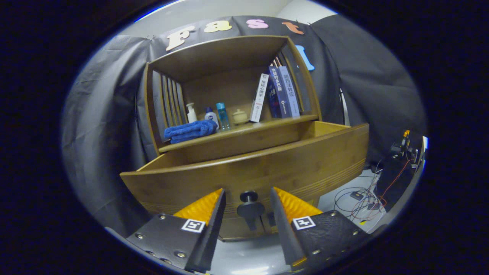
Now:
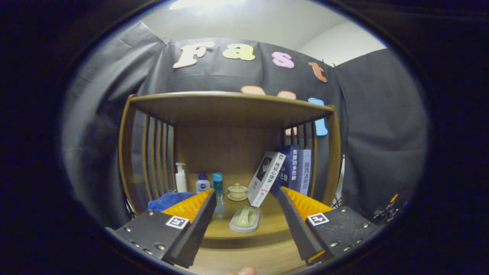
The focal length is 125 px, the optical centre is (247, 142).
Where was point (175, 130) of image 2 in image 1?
[182, 86]
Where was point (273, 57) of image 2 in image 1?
[248, 24]
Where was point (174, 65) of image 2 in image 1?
[166, 49]
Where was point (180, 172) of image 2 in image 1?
[191, 111]
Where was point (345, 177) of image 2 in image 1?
[349, 112]
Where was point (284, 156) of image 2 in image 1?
[267, 75]
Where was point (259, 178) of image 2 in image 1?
[255, 99]
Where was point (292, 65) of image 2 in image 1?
[266, 26]
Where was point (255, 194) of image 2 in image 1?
[252, 109]
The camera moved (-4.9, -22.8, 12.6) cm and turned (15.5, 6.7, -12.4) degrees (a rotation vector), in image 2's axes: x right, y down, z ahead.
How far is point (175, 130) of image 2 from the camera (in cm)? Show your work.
Same point in image 1: (182, 86)
Lens distortion: too large to triangulate
Depth by eye: about 50.3 cm
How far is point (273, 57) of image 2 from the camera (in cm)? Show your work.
Same point in image 1: (248, 24)
Lens distortion: too large to triangulate
Depth by eye: about 78.6 cm
